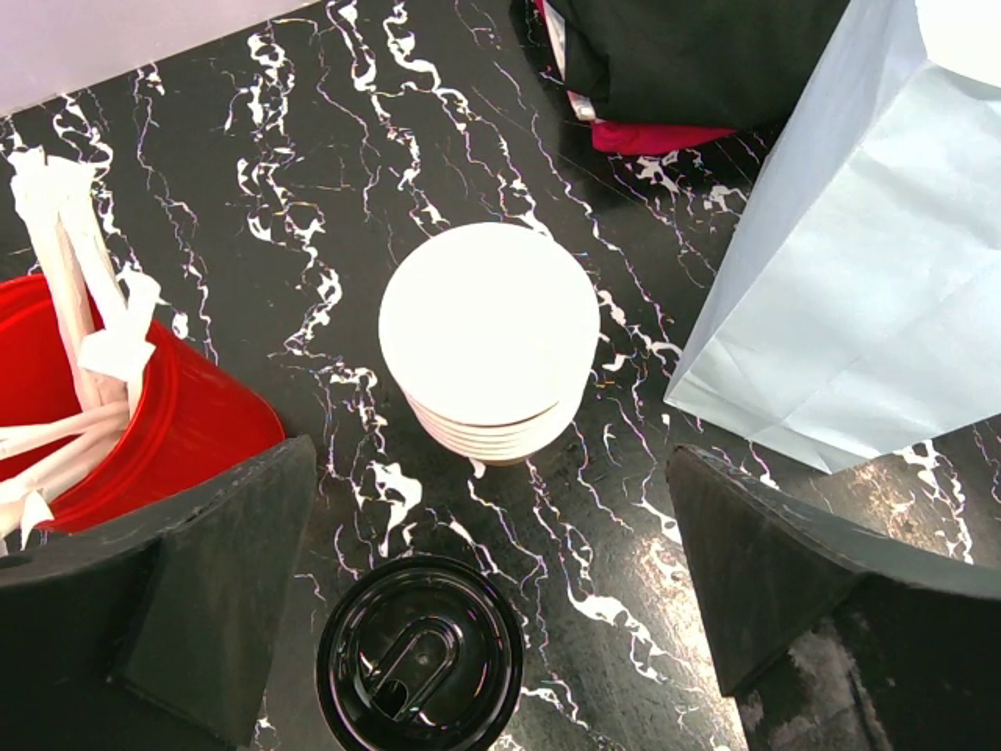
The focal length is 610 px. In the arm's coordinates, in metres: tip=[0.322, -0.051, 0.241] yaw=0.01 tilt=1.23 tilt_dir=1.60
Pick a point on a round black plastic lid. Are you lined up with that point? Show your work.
Round black plastic lid: pixel (418, 661)
Where the gripper would land if it went straight down: (515, 549)
Offset right in the image ≈ -0.043 m
Offset up in the image ≈ -0.057 m
Image right, in the arm's axes = (cos(yaw), sin(yaw)) = (cos(0.01), sin(0.01)) = (1.000, 0.010)
Image up, in the arm's axes = (-sin(yaw), cos(yaw)) = (-0.010, 1.000)
Move = offset right · image right + offset up · image up = -0.043 · (1.000, 0.010) + (-0.057) · (-0.010, 1.000) = (-0.042, -0.057) m
New position = tip + move = (0.322, -0.051) + (-0.042, -0.057) = (0.280, -0.108) m
Distance to move = √((-0.042)² + (-0.057)²) = 0.071 m
Lined up (within 0.02 m)? 0.071 ≥ 0.02, so no
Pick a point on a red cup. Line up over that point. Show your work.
Red cup: pixel (199, 423)
Where the gripper would land if it went straight down: (515, 549)
Offset right in the image ≈ -0.144 m
Offset up in the image ≈ 0.044 m
Image right, in the arm's axes = (cos(yaw), sin(yaw)) = (cos(0.01), sin(0.01)) = (1.000, 0.010)
Image up, in the arm's axes = (-sin(yaw), cos(yaw)) = (-0.010, 1.000)
Move = offset right · image right + offset up · image up = -0.144 · (1.000, 0.010) + 0.044 · (-0.010, 1.000) = (-0.144, 0.043) m
New position = tip + move = (0.322, -0.051) + (-0.144, 0.043) = (0.178, -0.008) m
Distance to move = √((-0.144)² + 0.043²) = 0.150 m
Lined up before the move (within 0.02 m)? 0.150 ≥ 0.02, so no
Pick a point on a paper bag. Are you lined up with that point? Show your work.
Paper bag: pixel (842, 348)
Where the gripper would land if it went straight down: (515, 549)
Offset right in the image ≈ 0.138 m
Offset up in the image ≈ 0.068 m
Image right, in the arm's axes = (cos(yaw), sin(yaw)) = (cos(0.01), sin(0.01)) = (1.000, 0.010)
Image up, in the arm's axes = (-sin(yaw), cos(yaw)) = (-0.010, 1.000)
Move = offset right · image right + offset up · image up = 0.138 · (1.000, 0.010) + 0.068 · (-0.010, 1.000) = (0.137, 0.069) m
New position = tip + move = (0.322, -0.051) + (0.137, 0.069) = (0.459, 0.018) m
Distance to move = √(0.137² + 0.069²) = 0.153 m
Lined up (within 0.02 m)? 0.153 ≥ 0.02, so no
